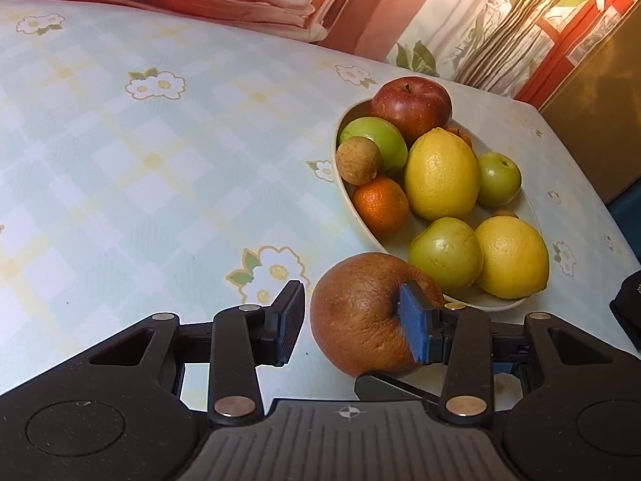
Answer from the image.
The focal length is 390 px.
With only the camera's flash lighting them and equally reflective surfaces, which should I tell someone will look brighter, the small brown fruit seen at [359, 156] or the brown apple seen at [356, 329]? Answer in JSON.
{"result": "the brown apple"}

Suppose the picture is shown in a mirror. Does the white fruit bowl seen at [519, 203] then appear on the right? Answer in JSON.
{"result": "no"}

Is there more horizontal room between the white fruit bowl seen at [519, 203] and the right edge of the photo than between it and the left edge? Answer in JSON.
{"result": "no"}

